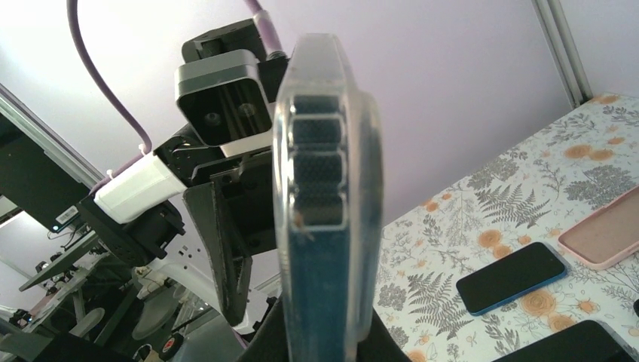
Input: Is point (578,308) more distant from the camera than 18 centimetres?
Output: yes
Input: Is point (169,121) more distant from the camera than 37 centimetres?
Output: yes
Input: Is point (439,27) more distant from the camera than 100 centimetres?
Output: no
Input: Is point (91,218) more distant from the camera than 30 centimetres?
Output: yes
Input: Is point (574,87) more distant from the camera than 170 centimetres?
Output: no
